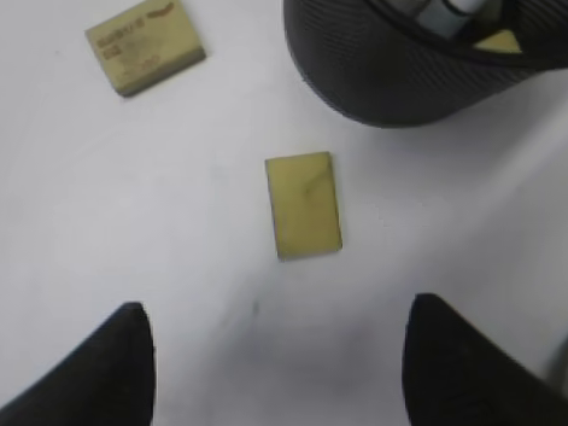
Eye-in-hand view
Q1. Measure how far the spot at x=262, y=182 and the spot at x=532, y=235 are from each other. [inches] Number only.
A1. 3.6

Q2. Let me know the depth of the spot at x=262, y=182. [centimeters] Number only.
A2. 19.7

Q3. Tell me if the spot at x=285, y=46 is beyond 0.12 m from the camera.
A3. Yes.

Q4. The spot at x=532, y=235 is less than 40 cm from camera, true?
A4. Yes.

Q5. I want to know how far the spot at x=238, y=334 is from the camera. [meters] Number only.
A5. 0.197

